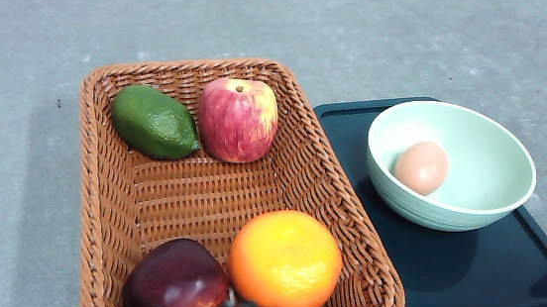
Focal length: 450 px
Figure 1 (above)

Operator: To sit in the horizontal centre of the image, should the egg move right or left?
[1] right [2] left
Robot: [2] left
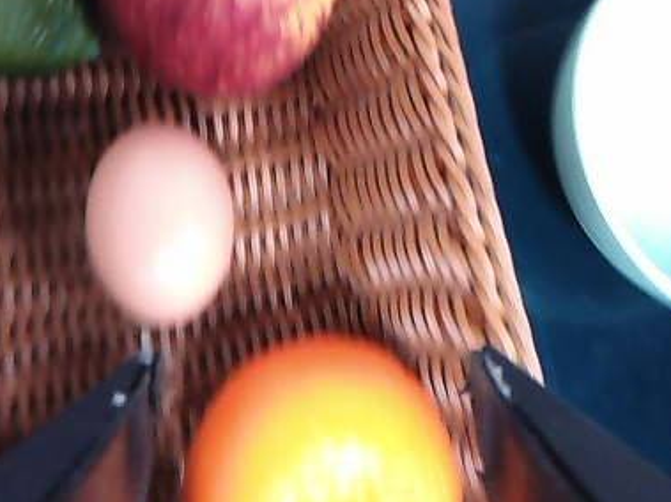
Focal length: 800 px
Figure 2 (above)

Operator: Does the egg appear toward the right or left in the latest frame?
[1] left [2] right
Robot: [1] left
